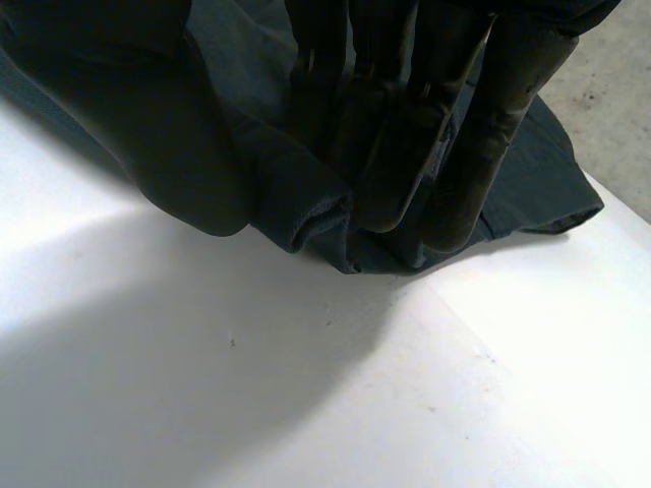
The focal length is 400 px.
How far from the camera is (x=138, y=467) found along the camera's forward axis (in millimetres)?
88

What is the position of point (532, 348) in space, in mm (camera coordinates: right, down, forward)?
(103, 53, 195)

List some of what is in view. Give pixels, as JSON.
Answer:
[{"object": "shorts", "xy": [306, 203]}]

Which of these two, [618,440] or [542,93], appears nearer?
[618,440]

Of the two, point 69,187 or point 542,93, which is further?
point 542,93

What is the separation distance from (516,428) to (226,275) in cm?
12.4

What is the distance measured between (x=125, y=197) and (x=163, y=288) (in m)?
0.04

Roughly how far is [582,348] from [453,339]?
4.01 inches

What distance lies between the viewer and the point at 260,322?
5.05 inches

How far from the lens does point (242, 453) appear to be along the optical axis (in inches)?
3.92

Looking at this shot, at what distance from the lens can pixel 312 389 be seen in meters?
0.12

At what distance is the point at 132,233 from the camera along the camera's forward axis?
0.13 meters

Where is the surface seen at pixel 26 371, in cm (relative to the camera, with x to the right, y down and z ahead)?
(-6.7, 3.0, 9.0)

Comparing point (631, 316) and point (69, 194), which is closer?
point (69, 194)

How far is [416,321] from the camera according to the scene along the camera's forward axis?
166 millimetres

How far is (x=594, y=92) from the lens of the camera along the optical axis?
56.2 cm

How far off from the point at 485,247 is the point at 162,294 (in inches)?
7.68

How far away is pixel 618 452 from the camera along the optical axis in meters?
0.17
